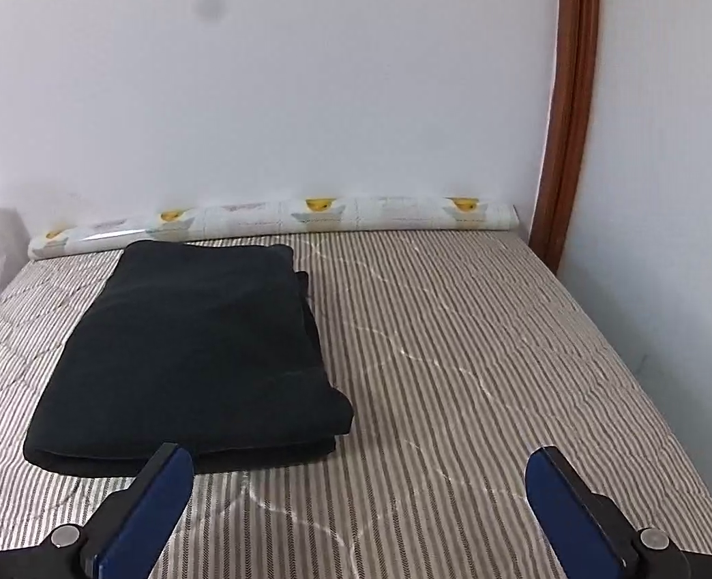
(1) Measured from the camera, is the spot at pixel (232, 146) farther than the spot at pixel (230, 434)?
Solution: yes
(2) distance from camera to the spot at pixel (119, 363)?
Solution: 328 mm
(3) The spot at pixel (232, 146) to the spot at pixel (260, 328), how far?
Solution: 375 mm
